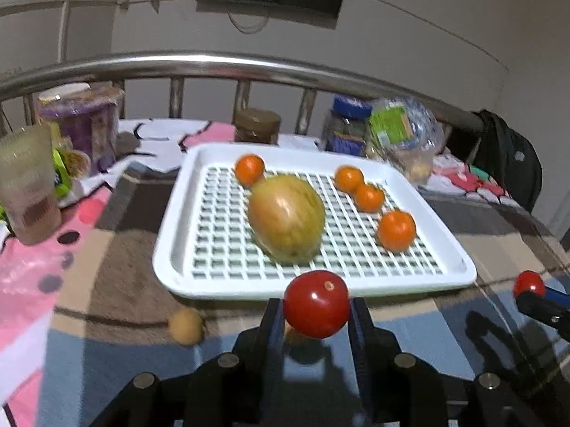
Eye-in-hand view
The distance between the camera and the white slotted tray comes out to 9.4 inches.
Looking at the metal rail and the large yellow fruit, what sits nearer the lens is the large yellow fruit.
The real width of the tomato at column 315, row 299 is roughly 1.1 inches.
From where the picture was taken, the tomato at column 315, row 299 is about 4.3 inches away.
From the image, the width of the large yellow fruit is estimated at 2.5 inches.
The scene depth at the brown-lidded jar at column 258, row 126 is 15.6 inches.
